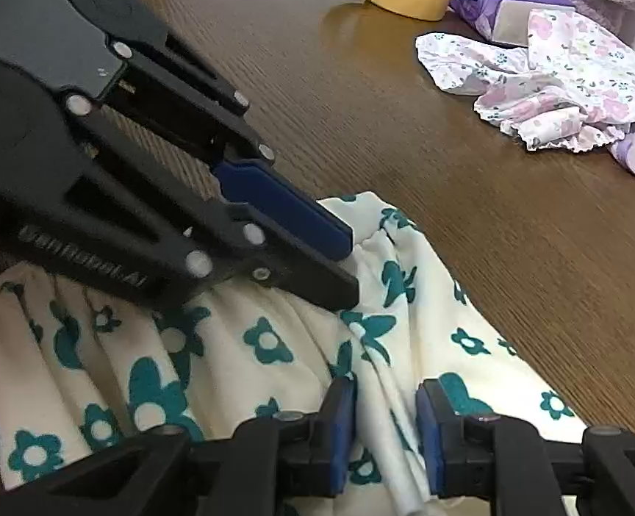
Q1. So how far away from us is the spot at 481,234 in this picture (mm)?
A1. 271 millimetres

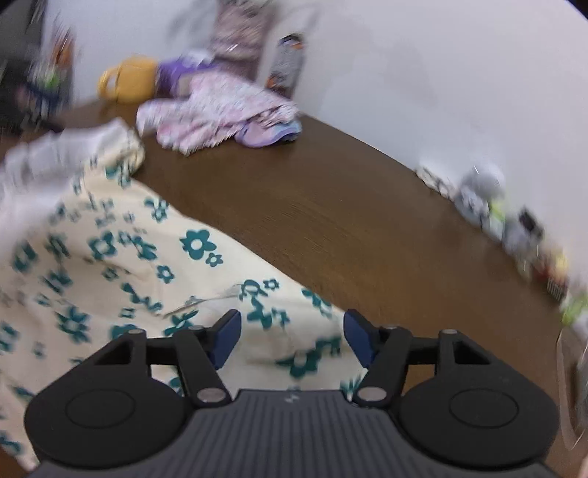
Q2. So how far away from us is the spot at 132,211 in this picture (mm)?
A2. 235 millimetres

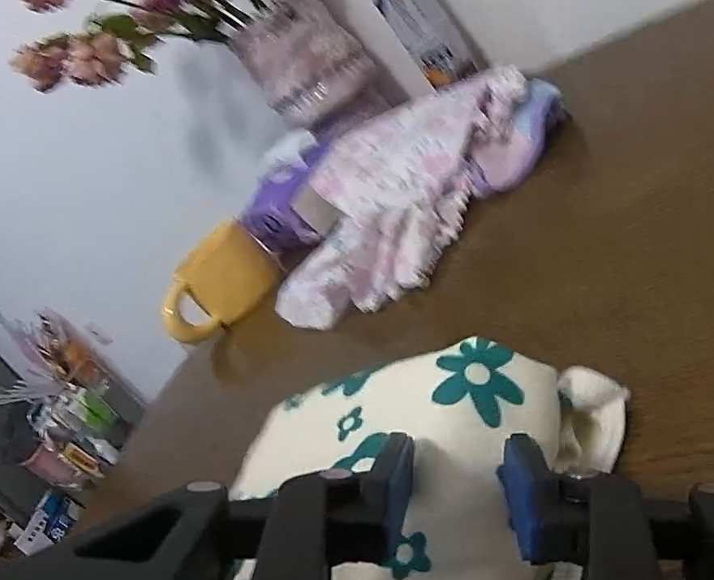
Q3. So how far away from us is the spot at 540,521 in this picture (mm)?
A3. 86 millimetres

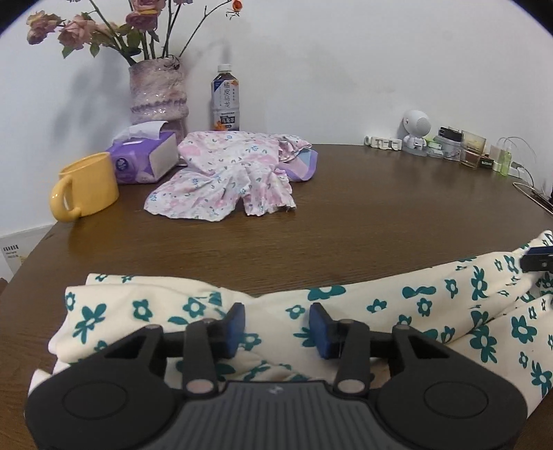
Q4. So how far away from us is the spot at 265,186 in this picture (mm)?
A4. 311 millimetres

